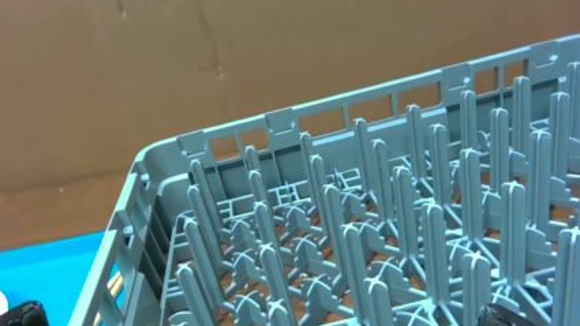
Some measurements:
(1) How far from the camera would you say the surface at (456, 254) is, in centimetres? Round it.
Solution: Around 33 centimetres.
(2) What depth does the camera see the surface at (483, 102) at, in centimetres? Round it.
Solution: Around 48 centimetres.
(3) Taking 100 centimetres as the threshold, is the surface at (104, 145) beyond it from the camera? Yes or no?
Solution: No.
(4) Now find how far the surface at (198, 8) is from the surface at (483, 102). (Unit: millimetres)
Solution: Around 357 millimetres.
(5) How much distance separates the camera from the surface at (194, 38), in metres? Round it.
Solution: Around 0.58 metres.
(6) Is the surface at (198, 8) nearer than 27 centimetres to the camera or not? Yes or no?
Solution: No.
